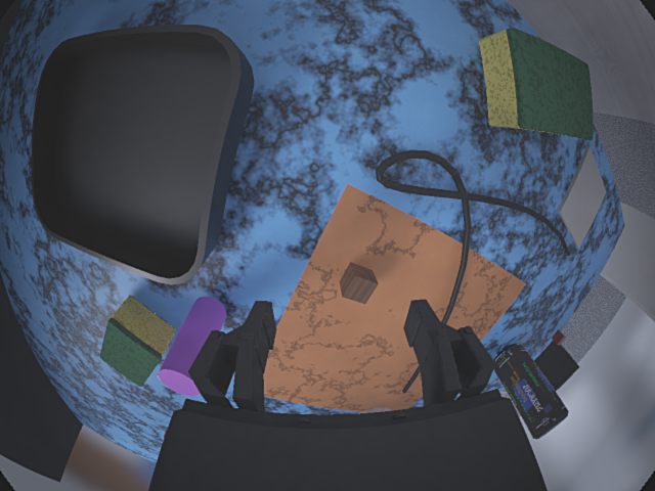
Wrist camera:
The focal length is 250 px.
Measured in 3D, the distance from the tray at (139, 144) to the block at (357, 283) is 17.8 centimeters.
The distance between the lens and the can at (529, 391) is 18.5 centimeters.
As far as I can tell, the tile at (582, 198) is 16.1 centimeters from the camera.
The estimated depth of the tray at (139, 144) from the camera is 12.3 centimeters.
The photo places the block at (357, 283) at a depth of 16.1 centimeters.
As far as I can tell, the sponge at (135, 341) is 15.0 centimeters from the camera.
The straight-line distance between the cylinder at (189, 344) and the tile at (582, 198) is 38.4 centimeters.
